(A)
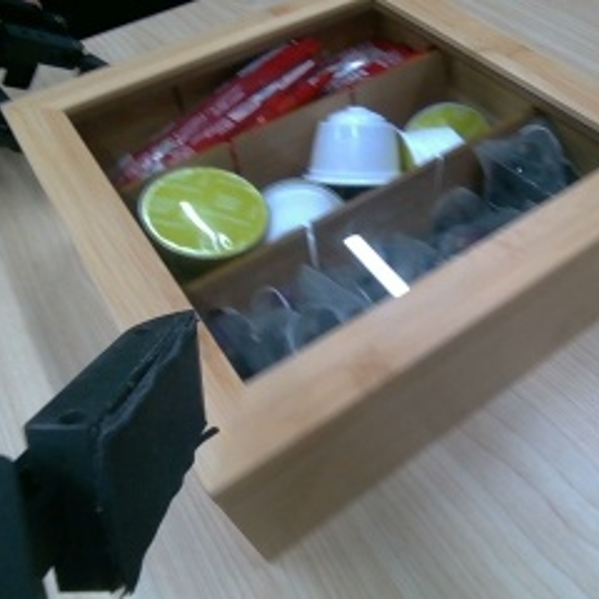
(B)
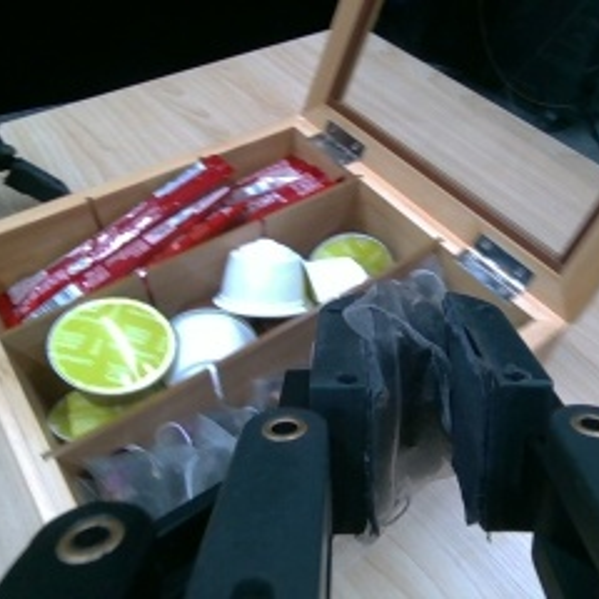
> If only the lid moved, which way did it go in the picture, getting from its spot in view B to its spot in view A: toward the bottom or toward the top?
Toward the top
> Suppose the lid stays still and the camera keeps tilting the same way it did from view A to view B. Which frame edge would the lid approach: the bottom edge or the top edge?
The bottom edge
